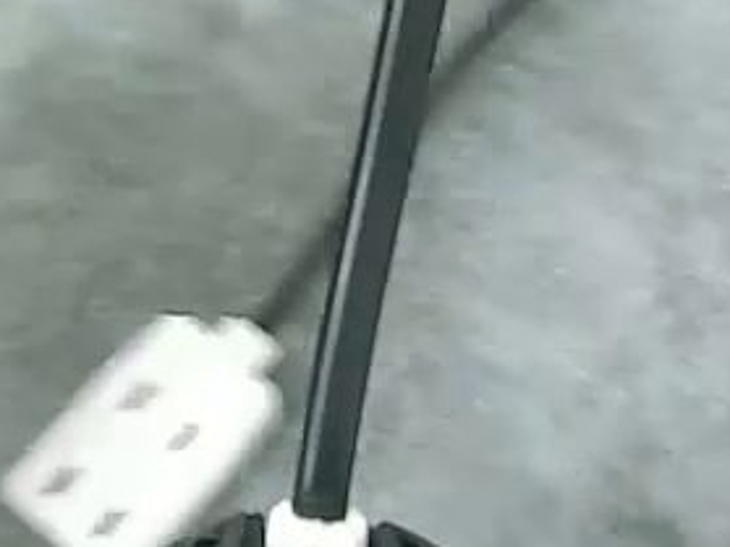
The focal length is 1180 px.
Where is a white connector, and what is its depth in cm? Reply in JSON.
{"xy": [124, 472], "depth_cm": 24.9}
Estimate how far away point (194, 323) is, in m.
0.258
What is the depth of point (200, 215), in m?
0.264
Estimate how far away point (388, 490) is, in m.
0.251
